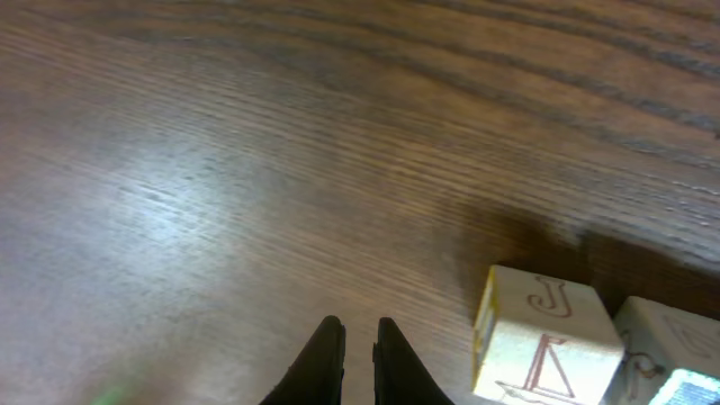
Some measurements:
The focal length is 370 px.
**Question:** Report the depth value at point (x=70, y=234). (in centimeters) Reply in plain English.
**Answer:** Point (x=70, y=234) appears at a camera distance of 17.8 cm.

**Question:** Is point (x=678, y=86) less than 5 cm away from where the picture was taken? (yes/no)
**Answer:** No.

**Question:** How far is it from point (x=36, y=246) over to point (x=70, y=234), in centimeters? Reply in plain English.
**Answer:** Measured in 3D, the distance from point (x=36, y=246) to point (x=70, y=234) is 3.0 cm.

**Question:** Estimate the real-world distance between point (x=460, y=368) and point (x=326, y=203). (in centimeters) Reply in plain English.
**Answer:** The distance of point (x=460, y=368) from point (x=326, y=203) is about 8.1 cm.

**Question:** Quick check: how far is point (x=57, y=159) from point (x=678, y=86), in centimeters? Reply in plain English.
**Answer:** A straight line from point (x=57, y=159) to point (x=678, y=86) would be 22.8 cm long.

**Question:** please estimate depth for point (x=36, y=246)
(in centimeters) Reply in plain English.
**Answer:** Relative to the camera, point (x=36, y=246) sits at a depth of 19.0 cm.

